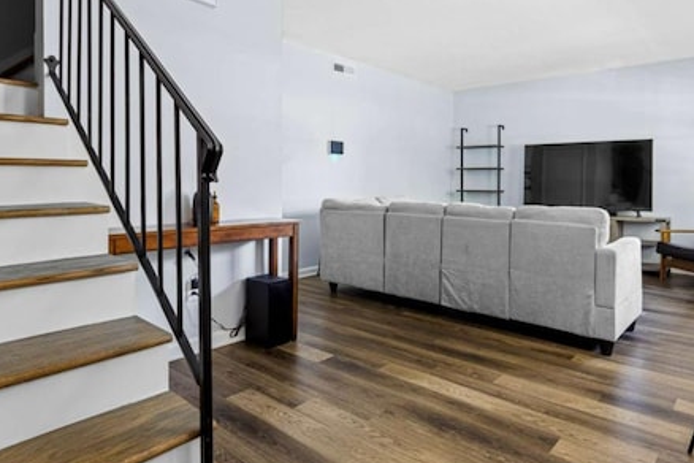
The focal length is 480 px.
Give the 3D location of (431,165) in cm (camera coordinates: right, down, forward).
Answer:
(131, -103, 733)

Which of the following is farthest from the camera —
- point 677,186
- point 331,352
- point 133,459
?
point 677,186

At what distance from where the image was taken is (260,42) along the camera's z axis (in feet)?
10.6

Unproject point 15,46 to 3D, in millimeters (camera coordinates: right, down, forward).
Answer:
(-2348, -1308, 3237)

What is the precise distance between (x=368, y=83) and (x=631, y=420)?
487cm

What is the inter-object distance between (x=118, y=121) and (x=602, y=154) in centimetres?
590

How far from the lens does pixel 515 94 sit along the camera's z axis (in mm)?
7077

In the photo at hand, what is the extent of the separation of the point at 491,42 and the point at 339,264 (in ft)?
9.67

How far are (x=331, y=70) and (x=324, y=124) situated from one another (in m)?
0.67

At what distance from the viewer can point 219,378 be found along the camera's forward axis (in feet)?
8.66

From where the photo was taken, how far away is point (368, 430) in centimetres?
213

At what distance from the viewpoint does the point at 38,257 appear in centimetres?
173

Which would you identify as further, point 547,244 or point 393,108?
point 393,108

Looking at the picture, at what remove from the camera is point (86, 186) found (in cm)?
207

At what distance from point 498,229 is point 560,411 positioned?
4.63ft

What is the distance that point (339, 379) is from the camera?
8.66ft

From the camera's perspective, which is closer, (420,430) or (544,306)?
(420,430)

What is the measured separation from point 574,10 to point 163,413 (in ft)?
14.5

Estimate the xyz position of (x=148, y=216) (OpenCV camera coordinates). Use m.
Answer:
(-1.18, -0.10, 2.81)

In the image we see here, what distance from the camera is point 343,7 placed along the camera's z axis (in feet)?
13.3

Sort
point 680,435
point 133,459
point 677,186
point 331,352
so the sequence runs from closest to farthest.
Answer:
point 133,459, point 680,435, point 331,352, point 677,186

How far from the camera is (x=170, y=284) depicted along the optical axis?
283 cm

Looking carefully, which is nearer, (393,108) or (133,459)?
(133,459)
